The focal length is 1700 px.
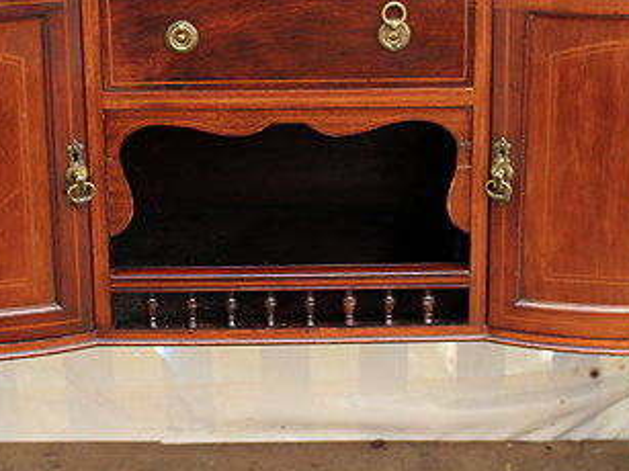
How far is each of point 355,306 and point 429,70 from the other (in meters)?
0.33

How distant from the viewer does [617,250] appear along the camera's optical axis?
2057 millimetres

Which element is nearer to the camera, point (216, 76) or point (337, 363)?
point (216, 76)

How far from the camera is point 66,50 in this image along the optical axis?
196 centimetres

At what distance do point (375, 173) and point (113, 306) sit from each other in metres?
0.50

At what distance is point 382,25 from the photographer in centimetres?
196

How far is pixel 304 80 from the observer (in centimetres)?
199

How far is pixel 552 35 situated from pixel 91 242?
60 cm

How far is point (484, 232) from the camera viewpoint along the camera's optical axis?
2.06 metres

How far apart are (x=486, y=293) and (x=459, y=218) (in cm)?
11

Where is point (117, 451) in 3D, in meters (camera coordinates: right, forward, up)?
(-0.32, 2.75, -0.35)

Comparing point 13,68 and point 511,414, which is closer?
point 13,68

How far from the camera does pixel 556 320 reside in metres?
2.09

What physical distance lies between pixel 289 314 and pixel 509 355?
0.70 metres

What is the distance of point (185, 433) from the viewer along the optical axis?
2.78 meters

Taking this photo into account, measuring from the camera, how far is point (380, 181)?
2.44 m

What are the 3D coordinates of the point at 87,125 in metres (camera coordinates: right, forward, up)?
(-0.27, 2.00, 0.13)

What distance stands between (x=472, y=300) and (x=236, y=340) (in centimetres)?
30

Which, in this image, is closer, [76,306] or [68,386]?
[76,306]

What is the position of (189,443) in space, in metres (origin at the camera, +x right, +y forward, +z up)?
(-0.20, 2.78, -0.34)

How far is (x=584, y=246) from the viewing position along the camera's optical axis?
2.06 m
